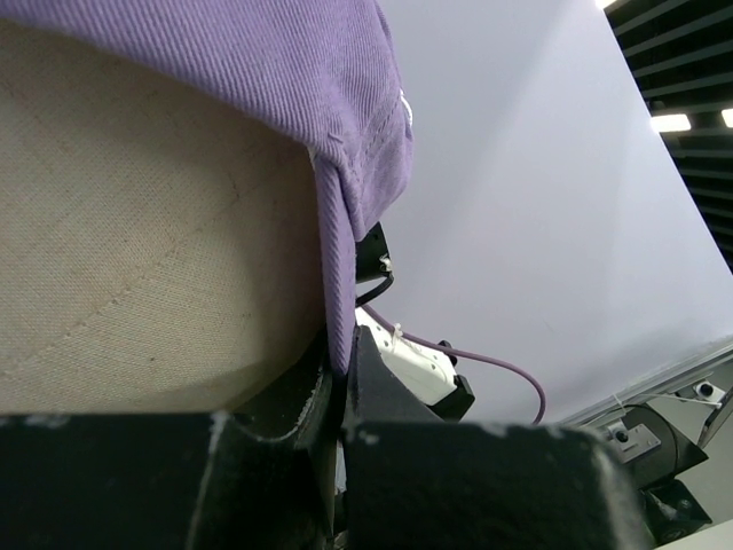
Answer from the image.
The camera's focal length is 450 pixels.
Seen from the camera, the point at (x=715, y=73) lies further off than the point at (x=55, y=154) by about 2375mm.
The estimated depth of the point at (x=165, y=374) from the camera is 125mm.
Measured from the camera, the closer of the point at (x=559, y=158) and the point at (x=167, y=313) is the point at (x=167, y=313).
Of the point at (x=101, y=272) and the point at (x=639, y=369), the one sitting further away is the point at (x=639, y=369).
